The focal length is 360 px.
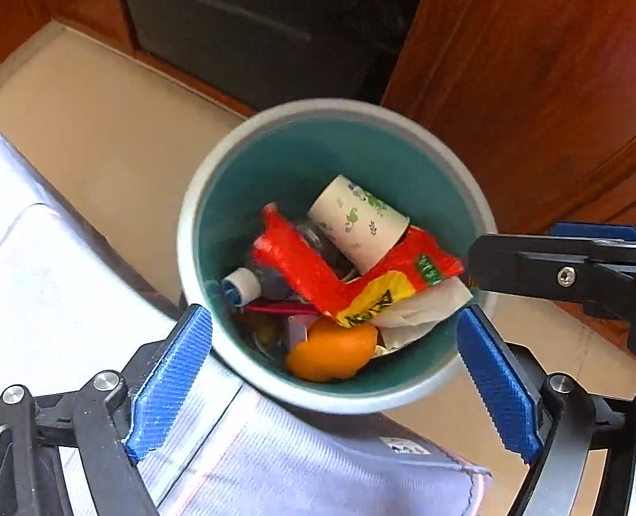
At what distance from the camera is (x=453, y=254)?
287 mm

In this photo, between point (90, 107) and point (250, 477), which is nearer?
point (250, 477)

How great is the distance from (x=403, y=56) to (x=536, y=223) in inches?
12.60

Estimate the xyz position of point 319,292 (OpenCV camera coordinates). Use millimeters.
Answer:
(1, 25, 256)

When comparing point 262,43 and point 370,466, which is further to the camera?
point 262,43

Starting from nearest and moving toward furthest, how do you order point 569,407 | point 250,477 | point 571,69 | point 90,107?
point 569,407 < point 250,477 < point 571,69 < point 90,107

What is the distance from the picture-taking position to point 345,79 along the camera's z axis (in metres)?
0.451

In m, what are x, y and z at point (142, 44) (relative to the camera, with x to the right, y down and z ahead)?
(-0.412, -0.472, 0.640)

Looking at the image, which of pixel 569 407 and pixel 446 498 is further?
pixel 446 498

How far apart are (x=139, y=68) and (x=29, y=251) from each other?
2.649 feet

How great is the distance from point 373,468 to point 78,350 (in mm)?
144

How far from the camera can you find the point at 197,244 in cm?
21.6

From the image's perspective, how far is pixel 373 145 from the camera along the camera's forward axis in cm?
29.1

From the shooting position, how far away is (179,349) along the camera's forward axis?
9.2 centimetres

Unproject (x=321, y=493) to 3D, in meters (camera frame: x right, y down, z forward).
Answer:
(0.000, 0.101, 0.128)

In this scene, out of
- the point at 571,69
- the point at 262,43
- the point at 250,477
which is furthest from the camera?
the point at 262,43

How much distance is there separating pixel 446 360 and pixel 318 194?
0.201 metres

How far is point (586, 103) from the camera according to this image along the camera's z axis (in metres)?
0.270

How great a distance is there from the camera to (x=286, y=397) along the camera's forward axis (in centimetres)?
18.7

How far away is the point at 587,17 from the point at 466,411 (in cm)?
64.1

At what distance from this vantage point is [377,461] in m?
0.157

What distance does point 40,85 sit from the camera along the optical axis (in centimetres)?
68.7

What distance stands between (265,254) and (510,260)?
0.169m
